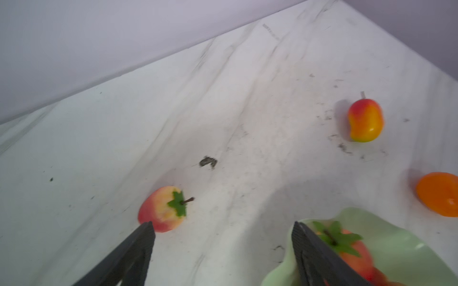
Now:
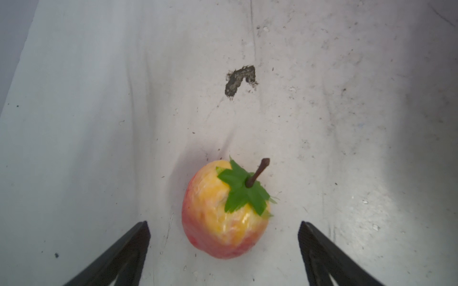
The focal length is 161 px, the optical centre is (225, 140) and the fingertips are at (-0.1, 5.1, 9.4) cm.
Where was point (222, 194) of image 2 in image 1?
[169, 199]
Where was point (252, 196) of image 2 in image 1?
[179, 208]
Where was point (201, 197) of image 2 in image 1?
[161, 195]
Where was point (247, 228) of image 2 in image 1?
[170, 217]
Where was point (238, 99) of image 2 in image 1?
[203, 169]
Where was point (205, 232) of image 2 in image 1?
[153, 209]
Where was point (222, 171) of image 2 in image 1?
[174, 191]
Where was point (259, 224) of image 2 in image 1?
[175, 219]
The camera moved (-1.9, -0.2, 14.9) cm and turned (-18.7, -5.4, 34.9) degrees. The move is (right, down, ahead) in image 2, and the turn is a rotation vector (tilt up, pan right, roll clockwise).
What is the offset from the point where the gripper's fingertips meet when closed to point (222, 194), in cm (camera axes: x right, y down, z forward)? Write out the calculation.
Match in image 1: (169, 199)
Lens distortion: small, but non-square pixels can throw off triangulation
Depth by eye: about 9.0 cm
Right of the camera: about -0.2 cm
Down from the camera: about 2.8 cm
Offset = (right, down, depth) - fingertips = (-0.2, 2.8, 9.0) - (-0.1, 5.1, 9.4) = (-0.1, -2.3, -0.4) cm
Between the fingers? no
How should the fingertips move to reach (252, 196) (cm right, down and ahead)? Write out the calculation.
Match in image 1: (179, 208)
Lens distortion: small, but non-square pixels can throw off triangulation
Depth by eye: about 9.3 cm
Right of the camera: about 1.5 cm
Down from the camera: about 3.0 cm
Offset = (right, down, depth) - fingertips = (1.5, 3.0, 9.3) - (-0.1, 5.1, 9.4) = (1.6, -2.1, -0.1) cm
Between the fingers? no
